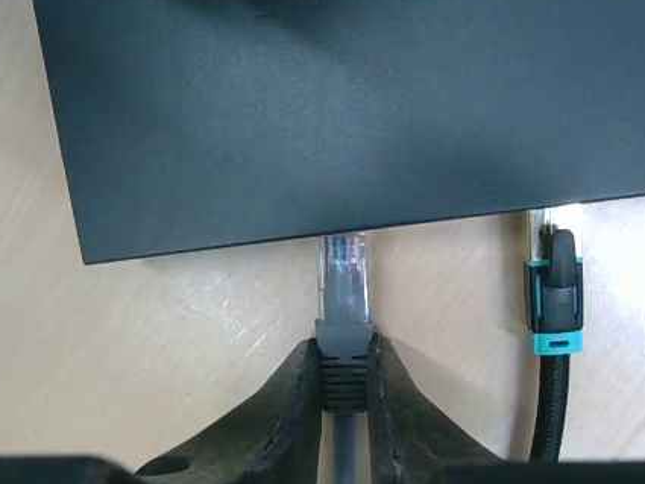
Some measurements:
- estimated depth of the spot at pixel <386, 161>: 0.117 m
- depth to the spot at pixel <589, 93>: 0.110 m
- nearer of the spot at pixel <629, 0> and the spot at pixel <239, 331>: the spot at pixel <629, 0>
- true distance the spot at pixel <386, 161> to the spot at pixel <366, 301>: 0.036 m
